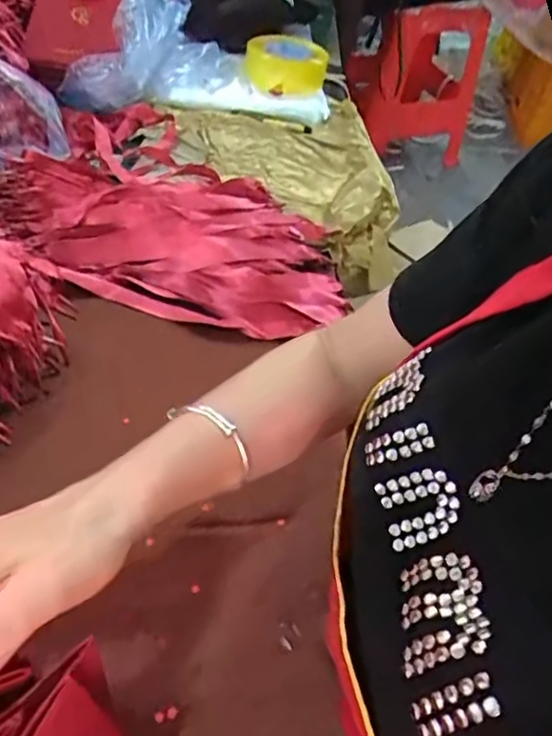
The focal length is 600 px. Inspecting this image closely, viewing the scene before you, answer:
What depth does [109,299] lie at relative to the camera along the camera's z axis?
23.47 inches

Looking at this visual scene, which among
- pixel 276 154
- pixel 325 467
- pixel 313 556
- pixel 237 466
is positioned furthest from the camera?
pixel 276 154

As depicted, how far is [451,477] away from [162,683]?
9.22 inches

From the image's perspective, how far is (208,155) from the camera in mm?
799

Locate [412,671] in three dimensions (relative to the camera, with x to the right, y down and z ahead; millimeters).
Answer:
(46, 103, 217)

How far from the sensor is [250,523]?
45.6cm

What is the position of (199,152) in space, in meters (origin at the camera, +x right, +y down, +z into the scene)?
(-0.105, -0.294, 0.804)

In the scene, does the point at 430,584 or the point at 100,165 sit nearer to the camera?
the point at 430,584

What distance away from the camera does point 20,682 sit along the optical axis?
0.241 metres

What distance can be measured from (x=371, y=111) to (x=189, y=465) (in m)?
1.830

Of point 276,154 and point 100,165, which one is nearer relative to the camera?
point 100,165

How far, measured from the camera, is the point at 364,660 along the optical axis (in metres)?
0.253

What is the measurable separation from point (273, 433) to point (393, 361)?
87mm

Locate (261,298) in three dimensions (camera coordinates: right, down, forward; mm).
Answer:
(-15, -71, 608)

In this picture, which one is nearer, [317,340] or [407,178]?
[317,340]

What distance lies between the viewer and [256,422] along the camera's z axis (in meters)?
0.379

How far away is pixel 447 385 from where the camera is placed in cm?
25.9

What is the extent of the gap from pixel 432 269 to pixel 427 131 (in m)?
1.811

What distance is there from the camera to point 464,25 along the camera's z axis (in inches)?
69.88

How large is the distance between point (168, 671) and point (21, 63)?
2.594 feet

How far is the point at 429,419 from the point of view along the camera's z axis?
25.9cm

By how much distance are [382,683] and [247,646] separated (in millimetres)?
174

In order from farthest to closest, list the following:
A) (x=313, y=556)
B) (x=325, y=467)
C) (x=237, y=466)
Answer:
(x=325, y=467) → (x=313, y=556) → (x=237, y=466)
